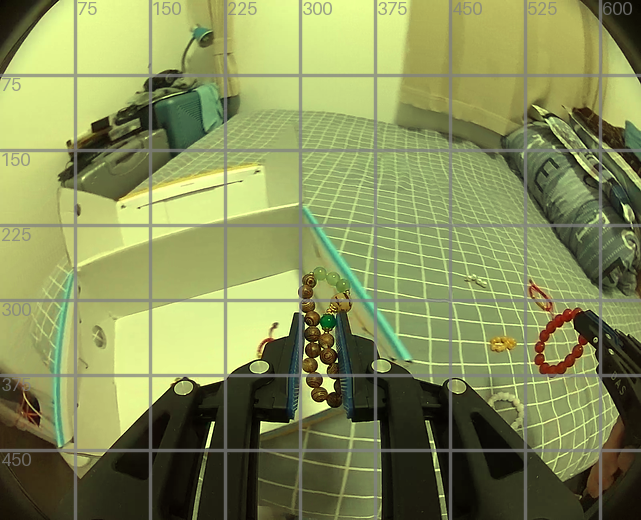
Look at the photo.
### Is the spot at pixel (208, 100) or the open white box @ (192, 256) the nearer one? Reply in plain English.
The open white box @ (192, 256) sits closer.

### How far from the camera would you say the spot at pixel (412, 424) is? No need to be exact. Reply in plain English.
5 cm, roughly.

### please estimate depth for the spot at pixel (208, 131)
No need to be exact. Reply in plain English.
It's 98 cm away.

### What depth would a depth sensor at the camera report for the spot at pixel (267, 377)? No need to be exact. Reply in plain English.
About 7 cm.

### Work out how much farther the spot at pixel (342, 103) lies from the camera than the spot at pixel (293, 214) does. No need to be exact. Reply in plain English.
Something like 71 cm.

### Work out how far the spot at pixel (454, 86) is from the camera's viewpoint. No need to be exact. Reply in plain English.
74 cm or so.

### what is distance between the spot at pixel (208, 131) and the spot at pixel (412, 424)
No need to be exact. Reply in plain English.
The distance is about 127 cm.

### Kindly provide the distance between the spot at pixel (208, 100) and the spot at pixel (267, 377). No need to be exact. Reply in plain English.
I get 125 cm.

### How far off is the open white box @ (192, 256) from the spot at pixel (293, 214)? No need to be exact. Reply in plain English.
14 cm or so.

